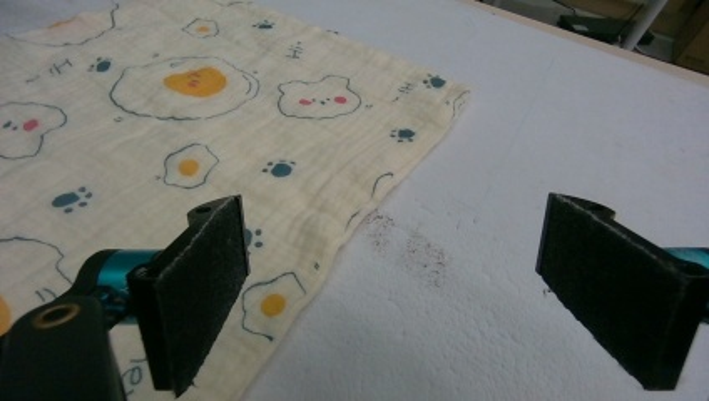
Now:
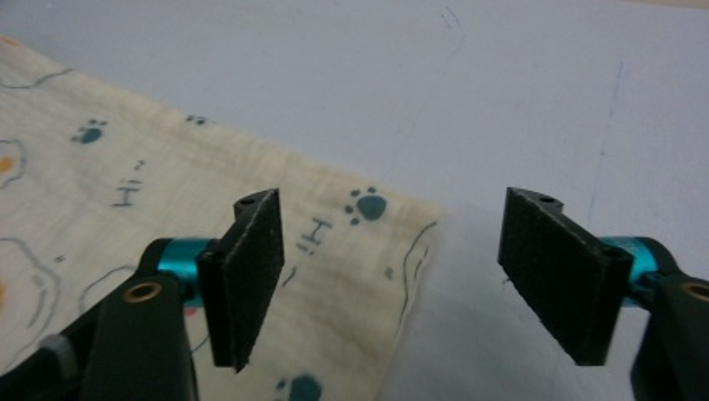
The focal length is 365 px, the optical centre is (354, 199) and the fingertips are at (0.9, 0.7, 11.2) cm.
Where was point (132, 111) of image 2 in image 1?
[291, 22]
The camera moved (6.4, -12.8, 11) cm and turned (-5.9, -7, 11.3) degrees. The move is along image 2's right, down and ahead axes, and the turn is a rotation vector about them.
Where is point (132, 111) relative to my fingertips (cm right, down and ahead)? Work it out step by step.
Match in image 1: (291, 22)
Lens distortion: small
Corrected for the turn = (291, 22) rotated by (5.9, 7, -11.3) degrees = (296, -10)
Parallax in x = 296 − 132 = 164 px
Pixels from centre = 296 − 354 = -58 px
Depth = (focal length × move right − pixels from centre × move ahead) ÷ parallax = (365 × 6.4 − (-58) × 11) ÷ 164 = (2336 − (-638)) ÷ 164 = 2974 ÷ 164 = 18.1 cm
Right of the camera = (x − centre x) × depth ÷ focal length = (132 − 354) × 18.1 ÷ 365 = -11.0 cm
Down from the camera = (y − centre y) × depth ÷ focal length = (111 − 199) × 18.1 ÷ 365 = -4.4 cm
From the fingertips = (right, down, depth) − fingertips = (-11.0, -4.4, 18.1) − (0.9, 0.7, 11.2) = (-11.9, -5.1, 6.9) cm
Is that point where the fingertips would close? no
